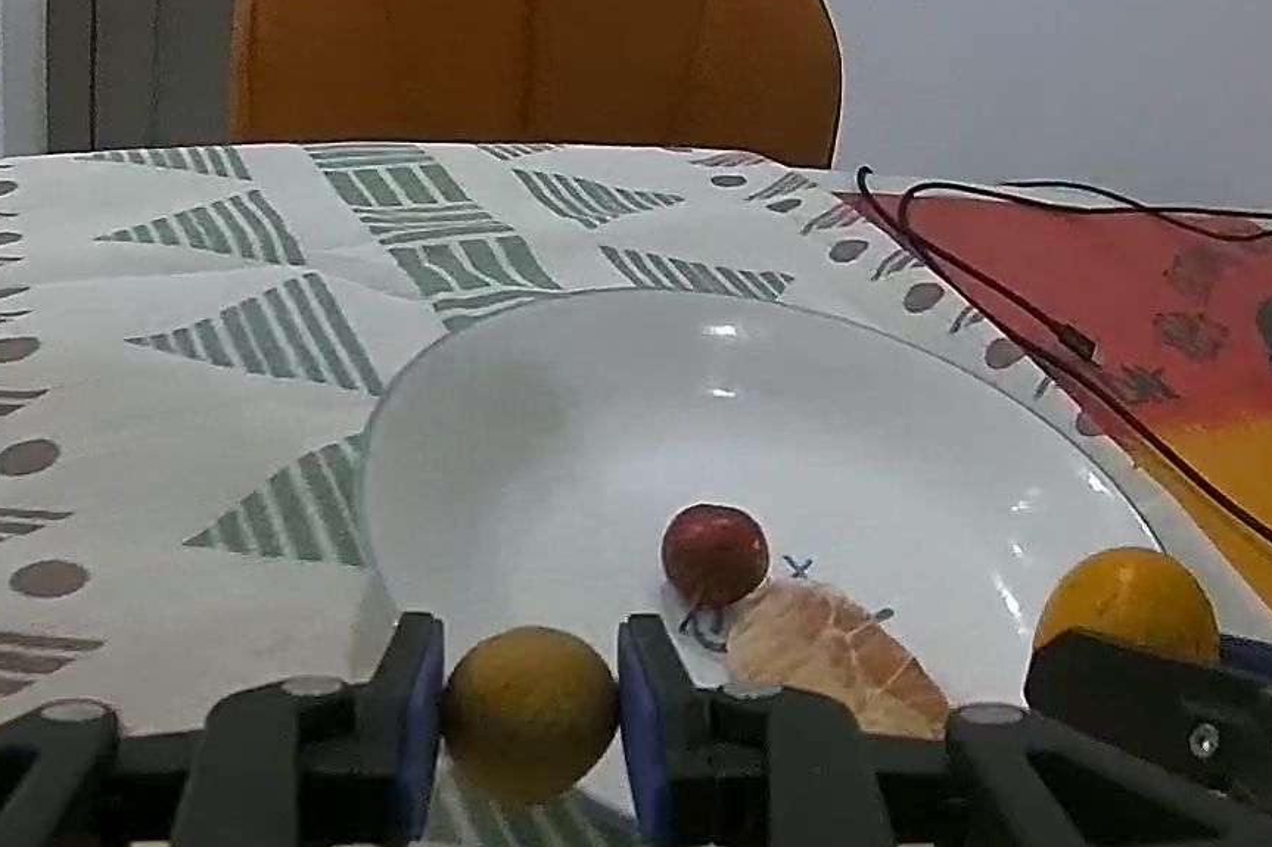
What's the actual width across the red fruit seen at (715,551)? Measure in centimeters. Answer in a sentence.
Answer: The red fruit seen at (715,551) is roughly 2.6 centimeters across.
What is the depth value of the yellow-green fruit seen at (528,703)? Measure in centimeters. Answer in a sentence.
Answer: The depth of the yellow-green fruit seen at (528,703) is 12.6 centimeters.
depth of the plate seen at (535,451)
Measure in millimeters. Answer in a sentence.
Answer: Looking through the camera, the plate seen at (535,451) is about 287 millimeters away.
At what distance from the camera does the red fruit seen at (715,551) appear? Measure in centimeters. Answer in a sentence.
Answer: In camera coordinates, the red fruit seen at (715,551) has a depth of 25.6 centimeters.
